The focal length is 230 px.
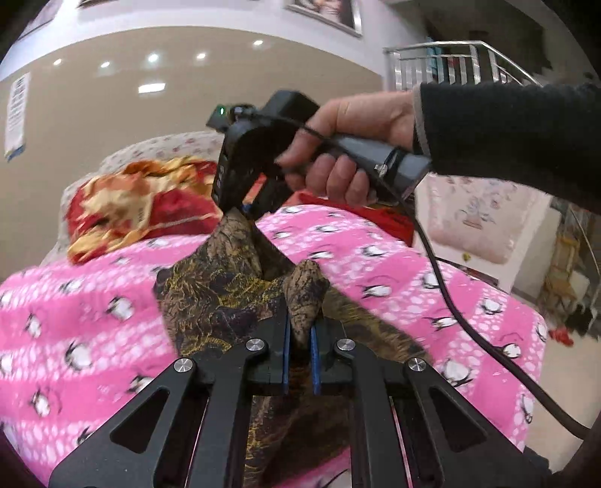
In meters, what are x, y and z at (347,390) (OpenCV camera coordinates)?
(0.016, 0.048, 0.065)

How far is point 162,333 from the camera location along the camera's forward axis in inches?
9.70

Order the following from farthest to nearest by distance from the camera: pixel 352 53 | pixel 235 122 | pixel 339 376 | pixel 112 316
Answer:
1. pixel 352 53
2. pixel 112 316
3. pixel 235 122
4. pixel 339 376

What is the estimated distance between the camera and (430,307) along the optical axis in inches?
13.06

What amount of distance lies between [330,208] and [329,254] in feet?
0.900

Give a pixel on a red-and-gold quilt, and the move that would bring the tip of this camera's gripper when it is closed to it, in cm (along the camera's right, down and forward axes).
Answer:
(139, 203), offset (-50.9, -17.0, 47.9)

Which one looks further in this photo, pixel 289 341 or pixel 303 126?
pixel 303 126

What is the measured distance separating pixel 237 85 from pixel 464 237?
1360 mm

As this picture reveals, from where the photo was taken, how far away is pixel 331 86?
1476 mm

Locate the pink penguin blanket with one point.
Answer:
(75, 319)

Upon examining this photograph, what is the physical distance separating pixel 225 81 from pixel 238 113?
4.190 feet

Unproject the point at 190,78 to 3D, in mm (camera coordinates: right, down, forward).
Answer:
(-586, -910, 919)

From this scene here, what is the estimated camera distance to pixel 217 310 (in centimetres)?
13.9

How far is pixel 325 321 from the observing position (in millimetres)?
94

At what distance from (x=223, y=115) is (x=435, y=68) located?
2740mm

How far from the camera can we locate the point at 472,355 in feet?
0.741

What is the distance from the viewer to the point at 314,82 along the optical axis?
4.541 ft

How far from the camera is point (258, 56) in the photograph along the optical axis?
1.084 metres

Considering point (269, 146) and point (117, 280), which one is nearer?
point (269, 146)
